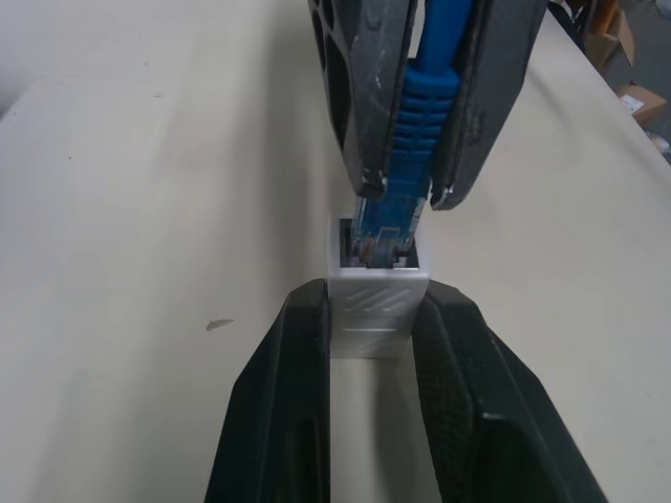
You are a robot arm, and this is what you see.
- farther item, point (404,177) vs the white coupler @ (375,326): The white coupler @ (375,326)
- point (275,237) minus point (426,333) depth: 50 mm
- point (211,255) depth (from camera): 126 mm
- point (134,297)-point (493,125) closer to camera: Point (493,125)
